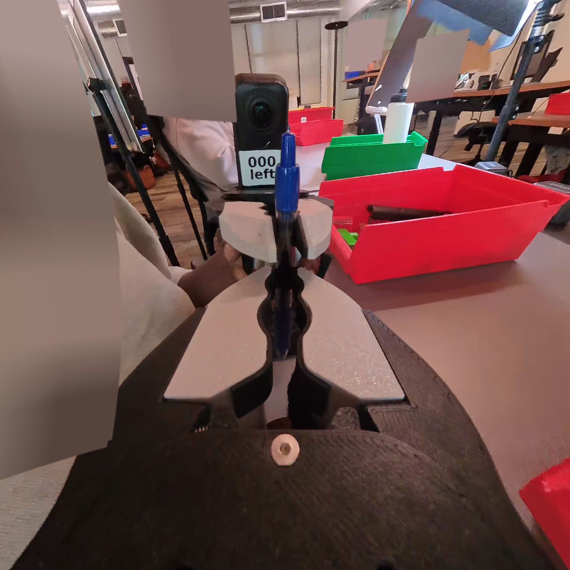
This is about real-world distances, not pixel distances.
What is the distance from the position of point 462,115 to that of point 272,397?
4913 mm

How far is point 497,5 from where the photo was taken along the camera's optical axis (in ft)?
1.793

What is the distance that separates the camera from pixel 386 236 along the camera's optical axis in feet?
1.012

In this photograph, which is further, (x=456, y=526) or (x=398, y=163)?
(x=398, y=163)

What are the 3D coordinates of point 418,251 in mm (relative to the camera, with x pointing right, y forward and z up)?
(186, 334, 48)

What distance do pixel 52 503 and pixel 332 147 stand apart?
0.875 m

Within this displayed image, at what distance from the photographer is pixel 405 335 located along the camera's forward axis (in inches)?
11.26

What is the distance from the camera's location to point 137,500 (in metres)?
0.043

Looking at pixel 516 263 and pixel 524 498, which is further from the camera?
pixel 516 263

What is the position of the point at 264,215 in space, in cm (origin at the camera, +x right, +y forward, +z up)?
(-1.1, 12.3, 3.6)

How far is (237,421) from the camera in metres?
0.058

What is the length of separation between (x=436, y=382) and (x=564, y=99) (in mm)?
2498

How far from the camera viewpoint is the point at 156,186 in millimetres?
4116

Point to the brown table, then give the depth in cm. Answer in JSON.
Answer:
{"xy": [462, 339], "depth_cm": 27.5}

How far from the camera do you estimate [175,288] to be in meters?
0.276

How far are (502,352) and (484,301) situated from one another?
3.34 inches

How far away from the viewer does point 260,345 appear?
0.260 feet

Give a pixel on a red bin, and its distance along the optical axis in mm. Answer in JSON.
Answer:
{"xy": [432, 246], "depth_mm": 332}

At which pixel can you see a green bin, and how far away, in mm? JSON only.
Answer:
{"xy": [370, 154], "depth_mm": 742}

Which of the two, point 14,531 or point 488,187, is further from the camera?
point 488,187
